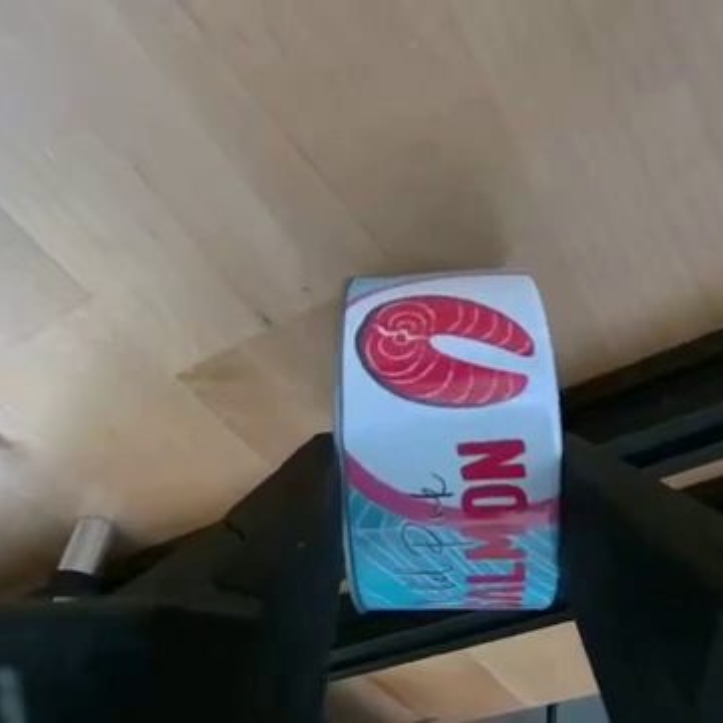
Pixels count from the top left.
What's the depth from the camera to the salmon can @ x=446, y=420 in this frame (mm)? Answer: Approximately 96 millimeters
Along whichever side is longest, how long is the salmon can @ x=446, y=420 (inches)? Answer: Approximately 2.2 inches
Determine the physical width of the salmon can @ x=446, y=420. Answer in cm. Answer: Approximately 3.3 centimeters
